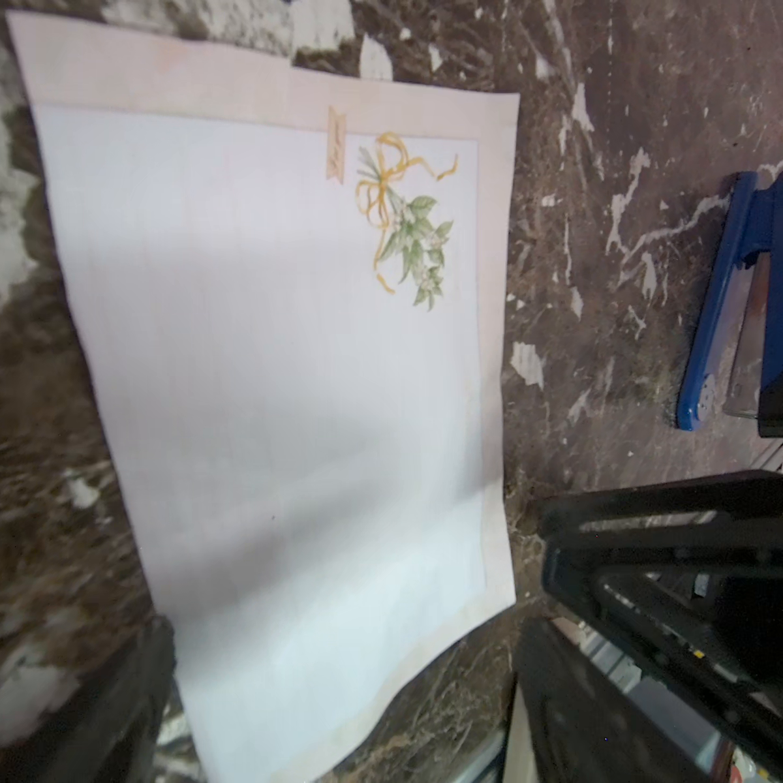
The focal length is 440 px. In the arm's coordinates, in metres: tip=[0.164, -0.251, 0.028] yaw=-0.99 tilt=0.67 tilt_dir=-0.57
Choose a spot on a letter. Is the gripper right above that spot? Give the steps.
Letter: at (275, 372)
Where the gripper would land: (280, 583)
Offset right in the image ≈ 0.000 m
Offset up in the image ≈ 0.053 m
Image right, in the arm's axes = (cos(yaw), sin(yaw)) = (cos(-0.99), sin(-0.99)) = (0.549, -0.836)
Image up, in the arm's axes = (-sin(yaw), cos(yaw)) = (0.836, 0.549)
Move = offset right × image right + offset up × image up = 0.000 × (0.549, -0.836) + 0.053 × (0.836, 0.549) = (0.044, 0.029) m
New position = tip + move = (0.164, -0.251) + (0.044, 0.029) = (0.208, -0.222) m
Distance to move = √(0.044² + 0.029²) = 0.053 m
Lined up (within 0.02 m)? 0.053 ≥ 0.02, so no
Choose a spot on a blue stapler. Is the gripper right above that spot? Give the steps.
Blue stapler: at (750, 305)
Where the gripper would land: (280, 583)
Offset right in the image ≈ 0.308 m
Offset up in the image ≈ 0.062 m
Image right, in the arm's axes = (cos(yaw), sin(yaw)) = (cos(-0.99), sin(-0.99)) = (0.549, -0.836)
Image up, in the arm's axes = (-sin(yaw), cos(yaw)) = (0.836, 0.549)
Move = offset right × image right + offset up × image up = 0.308 × (0.549, -0.836) + 0.062 × (0.836, 0.549) = (0.221, -0.223) m
New position = tip + move = (0.164, -0.251) + (0.221, -0.223) = (0.385, -0.474) m
Distance to move = √(0.221² + (-0.223)²) = 0.314 m
Lined up (within 0.02 m)? 0.314 ≥ 0.02, so no
